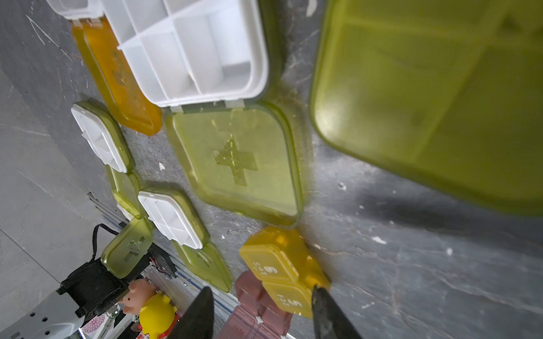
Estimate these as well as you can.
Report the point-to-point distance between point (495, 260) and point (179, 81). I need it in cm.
15.7
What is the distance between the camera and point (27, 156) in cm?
50.3
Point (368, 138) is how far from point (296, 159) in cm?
4.7
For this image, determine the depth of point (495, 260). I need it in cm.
8.6
